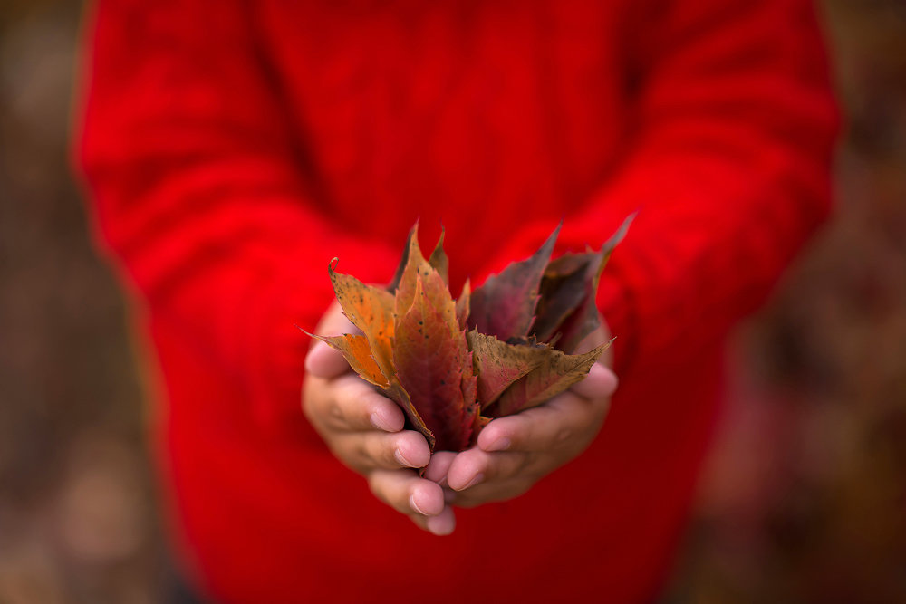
Operator: Along whichever side is longest, how long is the dried leaf seen at x=435, y=361? Answer in centimeters.
Robot: 8.7 cm.
Operator: How wide is the dried leaf seen at x=435, y=361, for grasping purposes? Answer in centimeters.
Robot: About 3.4 cm.
Operator: How far into the scene is the dried leaf seen at x=435, y=361, counting from the camera? Answer in centimeters.
Robot: The camera is 37.0 cm from the dried leaf seen at x=435, y=361.
Operator: From this photo, how wide is the bunch of leaves seen at x=473, y=337? Answer in centimeters.
Robot: Around 13.6 cm, I'd say.
Operator: Could you estimate how far the bunch of leaves seen at x=473, y=337 is from the camera? Answer in centimeters.
Robot: It's about 36.3 cm away.
